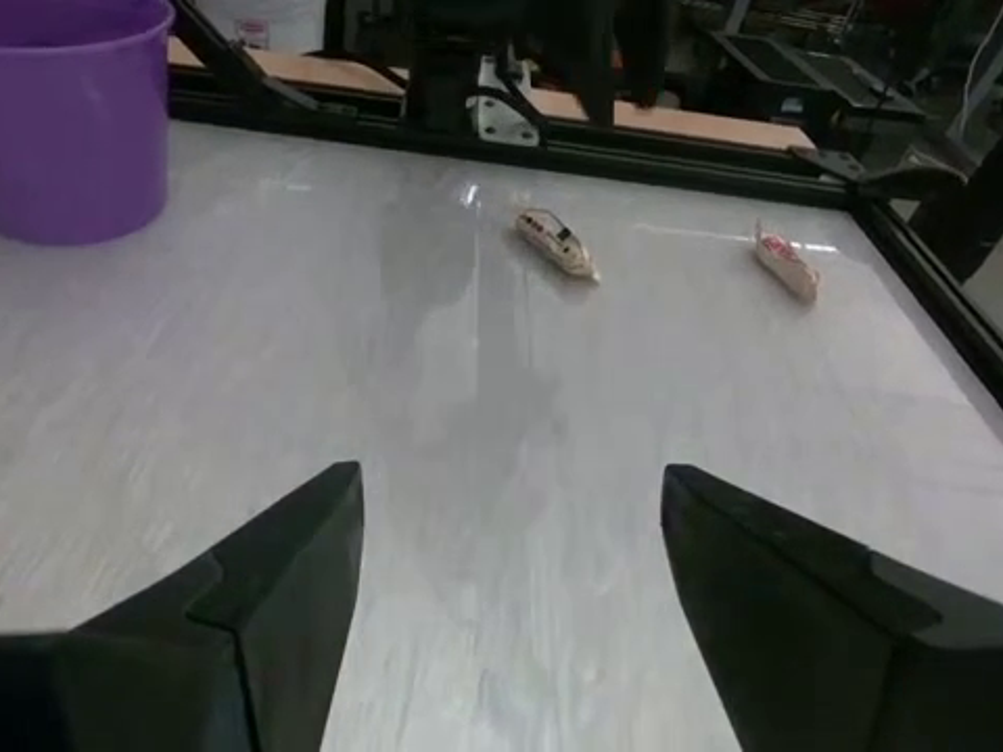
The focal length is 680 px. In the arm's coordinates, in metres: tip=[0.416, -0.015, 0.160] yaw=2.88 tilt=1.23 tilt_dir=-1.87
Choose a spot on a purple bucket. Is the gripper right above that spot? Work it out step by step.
Purple bucket: at (53, 105)
Going straight down, the gripper lands: below the image
Offset right in the image ~ -0.204 m
Offset up in the image ~ 0.270 m
Image right, in the arm's axes = (cos(yaw), sin(yaw)) = (cos(2.88), sin(2.88)) = (-0.966, 0.259)
Image up, in the arm's axes = (-sin(yaw), cos(yaw)) = (-0.259, -0.966)
Move = offset right * image right + offset up * image up = -0.204 * (-0.966, 0.259) + 0.270 * (-0.259, -0.966) = (0.127, -0.314) m
Goal = tip + move = (0.416, -0.015) + (0.127, -0.314) = (0.543, -0.329) m
Distance to move = sqrt(0.127**2 + (-0.314)**2) = 0.339 m
Lined up (within 0.02 m)? 0.339 >= 0.02, so no
